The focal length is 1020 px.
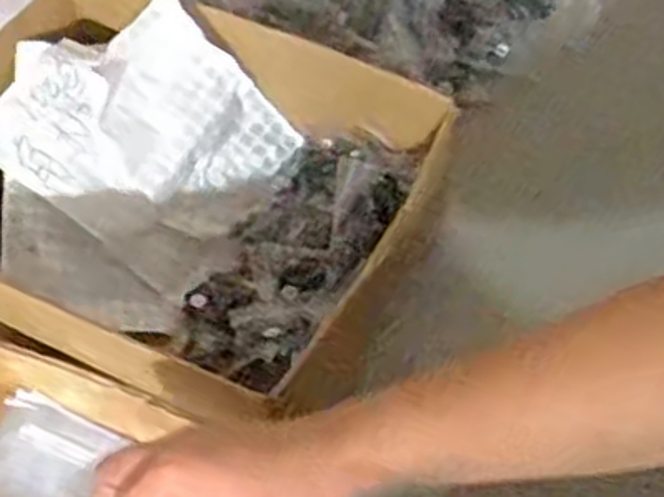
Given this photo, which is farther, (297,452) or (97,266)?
(97,266)

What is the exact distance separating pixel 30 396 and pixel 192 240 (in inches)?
6.07

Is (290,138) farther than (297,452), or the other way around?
(290,138)

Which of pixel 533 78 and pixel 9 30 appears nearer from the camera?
pixel 9 30

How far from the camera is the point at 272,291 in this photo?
2.230 ft

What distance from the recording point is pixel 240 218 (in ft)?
2.439

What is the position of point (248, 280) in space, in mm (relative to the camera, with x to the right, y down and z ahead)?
(-57, 22, 695)

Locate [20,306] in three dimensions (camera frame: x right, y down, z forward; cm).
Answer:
(-18.5, 3.5, 59.7)

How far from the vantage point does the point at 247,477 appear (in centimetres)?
45.7

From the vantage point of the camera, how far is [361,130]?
0.728m

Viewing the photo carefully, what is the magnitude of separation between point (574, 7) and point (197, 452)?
58.1 centimetres

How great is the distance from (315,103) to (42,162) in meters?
0.195

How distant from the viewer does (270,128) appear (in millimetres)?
756

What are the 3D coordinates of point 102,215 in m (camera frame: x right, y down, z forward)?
(-0.157, -0.023, 0.692)

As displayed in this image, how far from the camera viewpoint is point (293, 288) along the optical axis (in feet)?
2.203

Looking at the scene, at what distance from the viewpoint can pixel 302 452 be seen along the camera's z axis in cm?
46.3

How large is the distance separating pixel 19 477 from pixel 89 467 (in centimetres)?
4.4

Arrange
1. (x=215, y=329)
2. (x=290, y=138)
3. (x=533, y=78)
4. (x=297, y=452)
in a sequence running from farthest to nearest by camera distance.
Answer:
(x=533, y=78)
(x=290, y=138)
(x=215, y=329)
(x=297, y=452)

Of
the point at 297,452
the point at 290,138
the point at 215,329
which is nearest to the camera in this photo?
the point at 297,452

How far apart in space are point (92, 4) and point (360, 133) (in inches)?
8.63

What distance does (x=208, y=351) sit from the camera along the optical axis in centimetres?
66.9

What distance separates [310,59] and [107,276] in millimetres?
206

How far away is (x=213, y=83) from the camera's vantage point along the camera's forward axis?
0.719 meters
